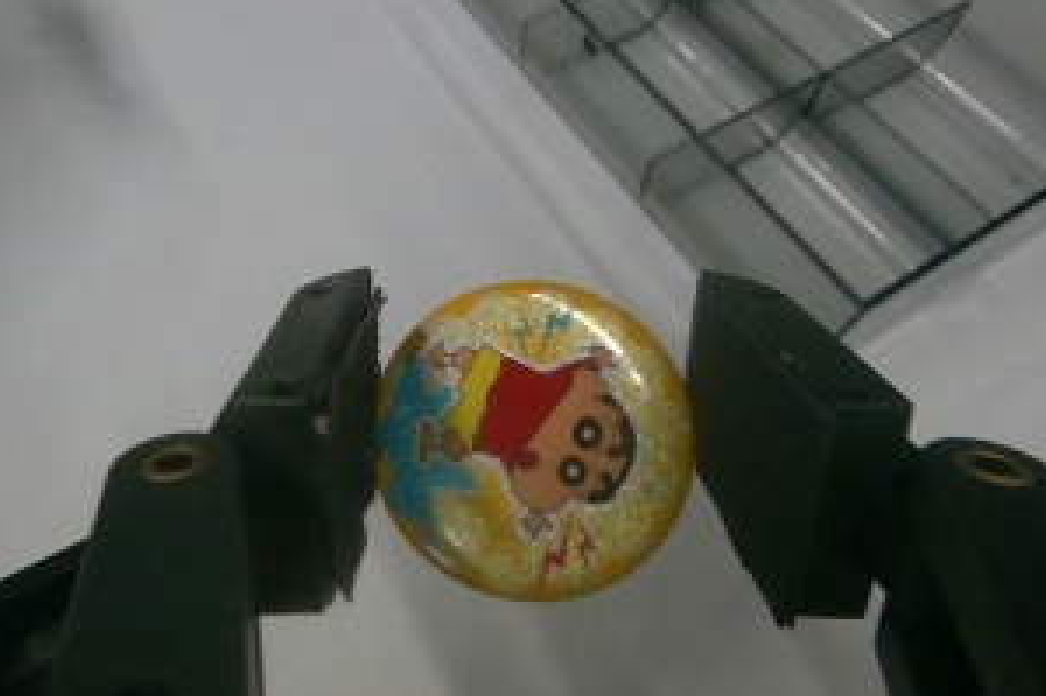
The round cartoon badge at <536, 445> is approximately 3.5 centimeters in width.
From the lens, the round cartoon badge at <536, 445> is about 8.4 centimeters away.
